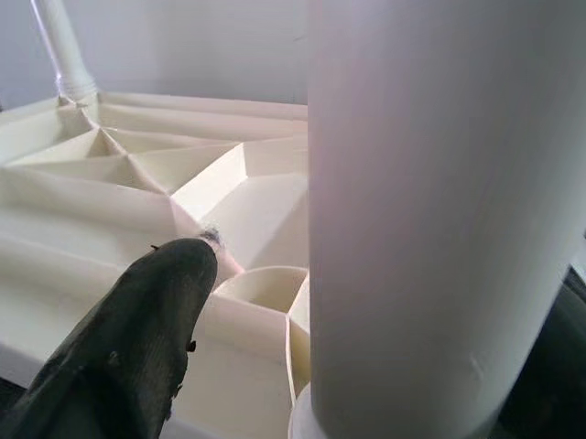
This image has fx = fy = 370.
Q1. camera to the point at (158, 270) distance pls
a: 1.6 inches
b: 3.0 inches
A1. b

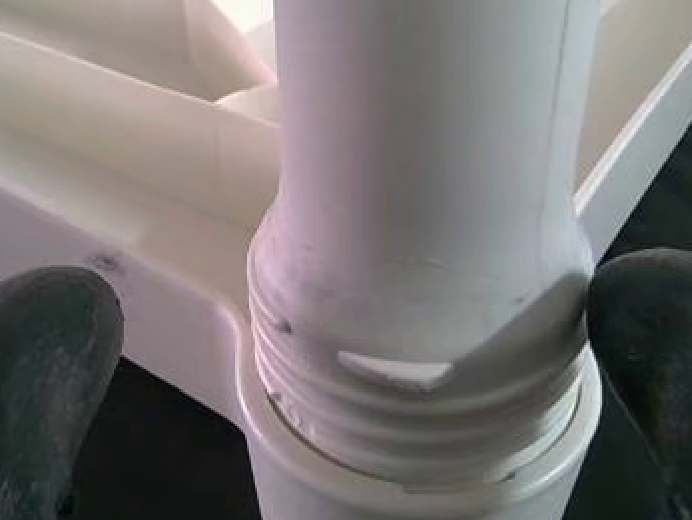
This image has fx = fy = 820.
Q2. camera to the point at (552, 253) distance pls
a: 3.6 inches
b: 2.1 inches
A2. a

